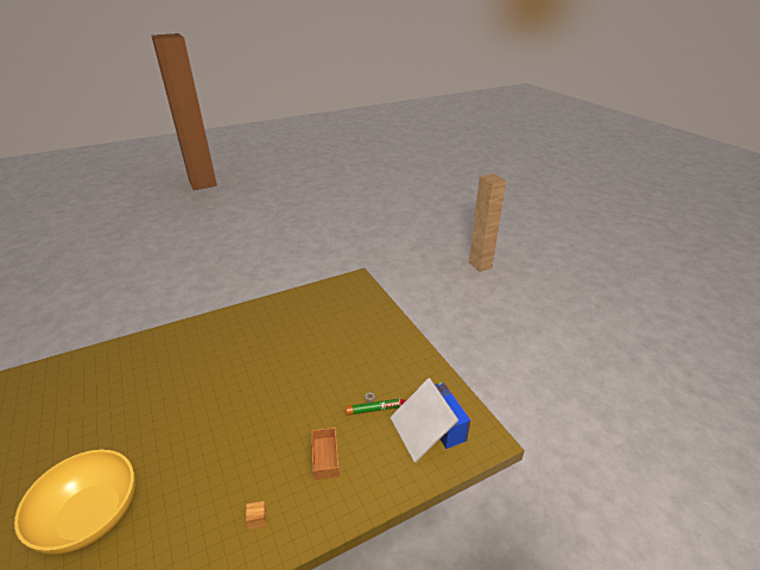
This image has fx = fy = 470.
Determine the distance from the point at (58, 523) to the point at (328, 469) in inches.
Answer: approximately 15.0 inches
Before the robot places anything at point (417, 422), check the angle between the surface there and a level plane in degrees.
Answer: approximately 44°
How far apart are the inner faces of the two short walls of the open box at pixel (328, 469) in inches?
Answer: approximately 2.8 inches
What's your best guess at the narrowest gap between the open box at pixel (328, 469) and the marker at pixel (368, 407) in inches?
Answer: approximately 1.6 inches
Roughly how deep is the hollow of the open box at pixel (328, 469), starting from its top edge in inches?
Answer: approximately 0.9 inches
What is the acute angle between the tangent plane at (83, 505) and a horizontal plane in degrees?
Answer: approximately 0°
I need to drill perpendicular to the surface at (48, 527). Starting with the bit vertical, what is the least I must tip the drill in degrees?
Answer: approximately 34°
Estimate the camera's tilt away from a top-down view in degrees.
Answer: approximately 54°
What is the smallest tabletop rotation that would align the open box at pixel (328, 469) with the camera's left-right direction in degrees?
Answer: approximately 82°
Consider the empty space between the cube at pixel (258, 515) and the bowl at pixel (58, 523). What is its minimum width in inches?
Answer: approximately 6.3 inches
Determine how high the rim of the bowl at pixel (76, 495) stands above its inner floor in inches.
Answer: approximately 1.6 inches
